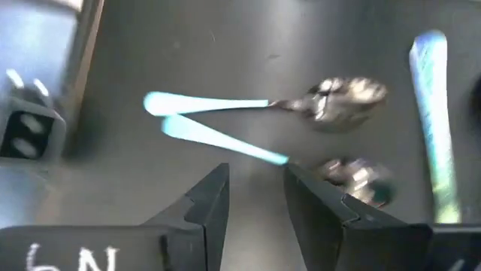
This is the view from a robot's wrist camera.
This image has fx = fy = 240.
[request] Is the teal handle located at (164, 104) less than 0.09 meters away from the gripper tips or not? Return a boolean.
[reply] false
